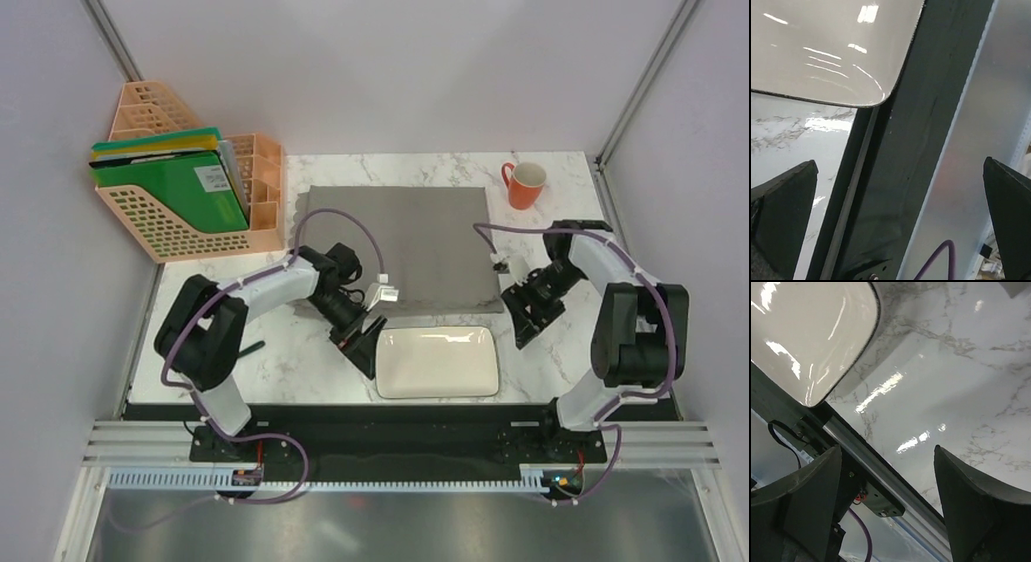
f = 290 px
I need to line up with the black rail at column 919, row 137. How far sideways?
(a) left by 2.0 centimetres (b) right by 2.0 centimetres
(b) right by 2.0 centimetres
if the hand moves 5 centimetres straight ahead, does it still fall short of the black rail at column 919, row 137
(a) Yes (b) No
(a) Yes
